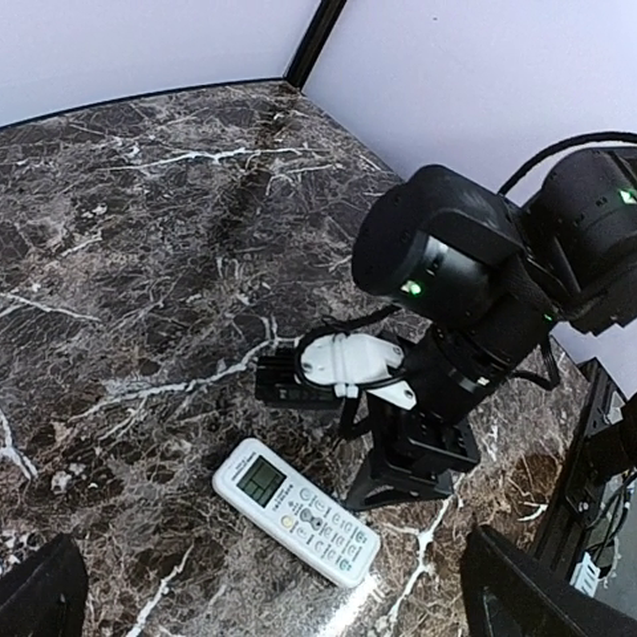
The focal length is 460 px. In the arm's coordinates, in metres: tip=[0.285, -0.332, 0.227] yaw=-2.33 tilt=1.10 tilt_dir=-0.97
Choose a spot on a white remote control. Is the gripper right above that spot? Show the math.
White remote control: pixel (256, 481)
Spot straight below the gripper: (149, 590)
Gap right in the image ≈ 0.065 m
Gap up in the image ≈ 0.080 m
Image right, in the arm's axes = (cos(yaw), sin(yaw)) = (cos(-2.33), sin(-2.33)) = (-0.688, -0.725)
Image up, in the arm's axes = (-sin(yaw), cos(yaw)) = (0.725, -0.688)
Move = gap right × image right + gap up × image up = 0.065 × (-0.688, -0.725) + 0.080 × (0.725, -0.688) = (0.013, -0.102) m
Target = tip + move = (0.285, -0.332) + (0.013, -0.102) = (0.298, -0.434) m
Distance to move = √(0.013² + (-0.102)²) = 0.103 m
Lined up (within 0.02 m)? 0.103 ≥ 0.02, so no
